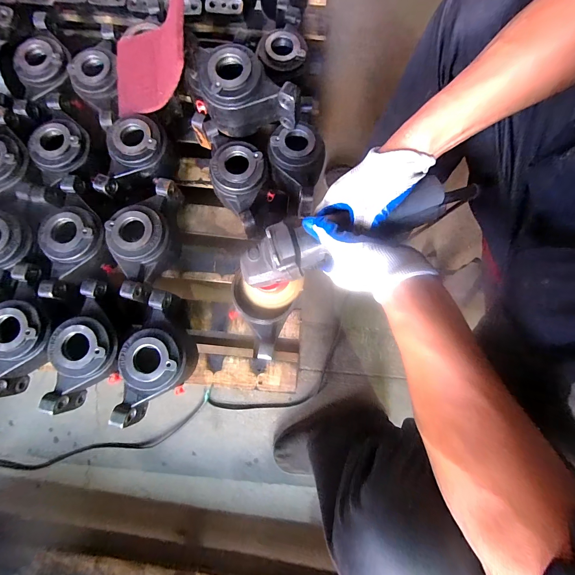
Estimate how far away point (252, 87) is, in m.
0.482
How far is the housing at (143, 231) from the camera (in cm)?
56.9
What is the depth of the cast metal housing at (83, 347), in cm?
53.4
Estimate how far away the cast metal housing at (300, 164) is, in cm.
58.7
